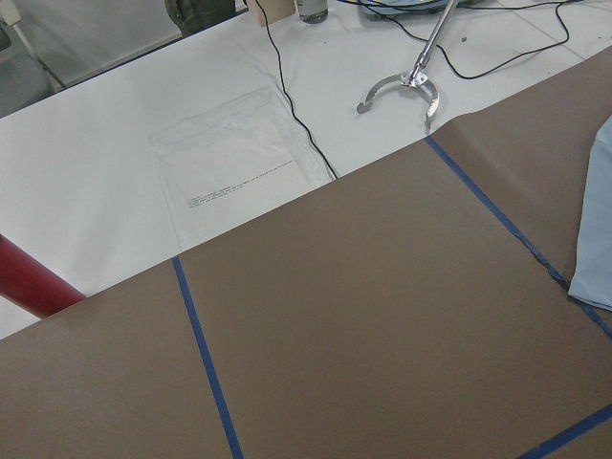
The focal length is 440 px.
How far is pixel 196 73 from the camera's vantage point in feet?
3.320

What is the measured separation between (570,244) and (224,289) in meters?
0.425

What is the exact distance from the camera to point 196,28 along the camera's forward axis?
1431 mm

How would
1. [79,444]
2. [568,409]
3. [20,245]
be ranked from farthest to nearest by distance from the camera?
[20,245] → [79,444] → [568,409]

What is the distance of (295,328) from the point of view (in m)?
0.527

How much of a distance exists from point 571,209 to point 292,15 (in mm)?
808

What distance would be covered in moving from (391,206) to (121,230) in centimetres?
48.6

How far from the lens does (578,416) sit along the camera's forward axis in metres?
0.427

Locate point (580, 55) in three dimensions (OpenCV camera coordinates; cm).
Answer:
(52.3, -33.6, 84.3)

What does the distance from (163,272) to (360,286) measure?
0.872 ft

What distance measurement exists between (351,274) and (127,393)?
29.9 centimetres

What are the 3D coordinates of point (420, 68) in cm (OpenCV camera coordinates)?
(21.9, -31.6, 85.7)

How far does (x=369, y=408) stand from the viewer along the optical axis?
1.524ft

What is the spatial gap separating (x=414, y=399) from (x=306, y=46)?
80.8 centimetres

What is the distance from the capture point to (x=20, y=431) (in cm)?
51.5

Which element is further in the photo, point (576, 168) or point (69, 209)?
point (69, 209)

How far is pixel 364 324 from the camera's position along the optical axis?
515 mm

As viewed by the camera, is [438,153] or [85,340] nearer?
[85,340]

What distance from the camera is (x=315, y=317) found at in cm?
53.0

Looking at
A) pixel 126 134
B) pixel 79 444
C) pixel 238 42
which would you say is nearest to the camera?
pixel 79 444

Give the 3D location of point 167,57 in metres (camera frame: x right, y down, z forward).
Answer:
(-0.333, -0.419, 1.067)

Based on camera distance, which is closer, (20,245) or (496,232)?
(496,232)

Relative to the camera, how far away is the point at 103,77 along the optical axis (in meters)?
1.066
